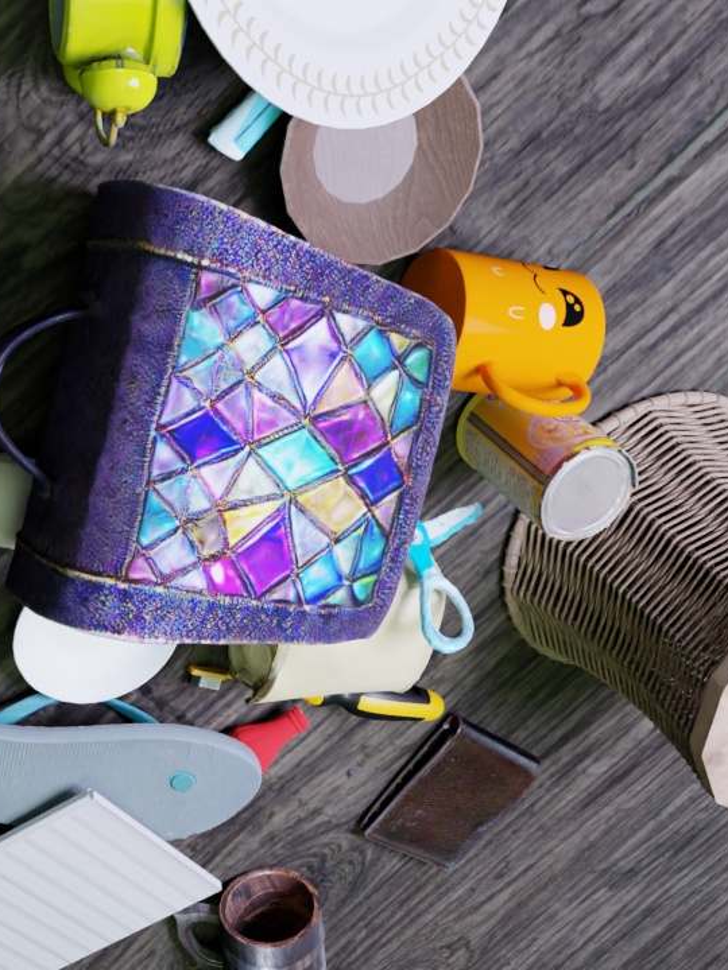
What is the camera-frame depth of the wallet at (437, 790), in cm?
94.6
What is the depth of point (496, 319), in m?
0.664
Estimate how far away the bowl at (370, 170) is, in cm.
66.1
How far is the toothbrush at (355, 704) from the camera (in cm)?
84.5
